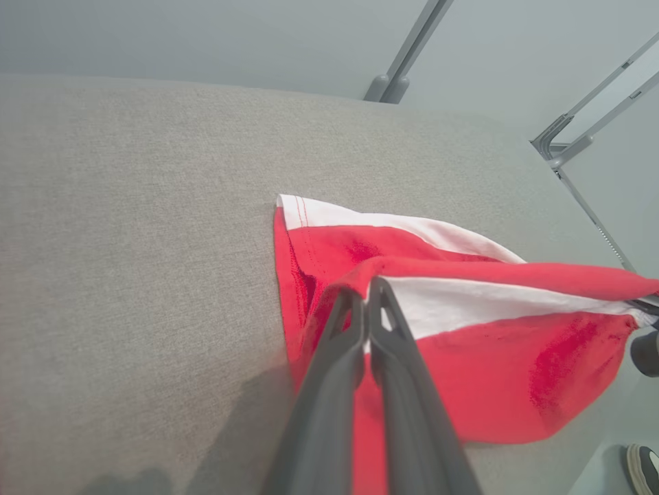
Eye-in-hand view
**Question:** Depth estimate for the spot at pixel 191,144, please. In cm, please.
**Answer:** 27.8

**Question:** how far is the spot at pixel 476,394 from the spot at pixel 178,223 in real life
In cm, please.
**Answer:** 23.2

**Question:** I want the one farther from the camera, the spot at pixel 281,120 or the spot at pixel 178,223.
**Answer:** spot at pixel 281,120

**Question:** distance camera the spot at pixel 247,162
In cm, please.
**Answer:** 29.2

